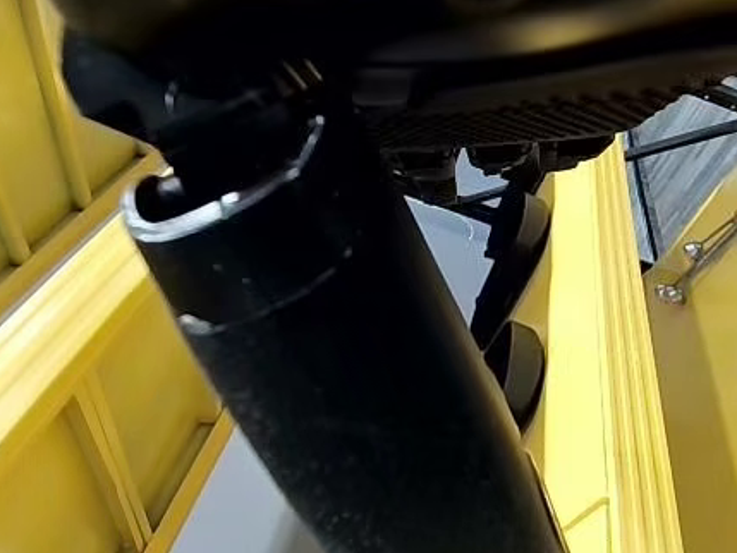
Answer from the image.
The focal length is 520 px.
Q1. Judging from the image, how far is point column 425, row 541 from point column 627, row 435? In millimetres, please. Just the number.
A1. 348

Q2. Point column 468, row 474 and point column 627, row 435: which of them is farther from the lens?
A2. point column 627, row 435

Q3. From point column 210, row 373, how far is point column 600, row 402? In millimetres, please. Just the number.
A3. 382

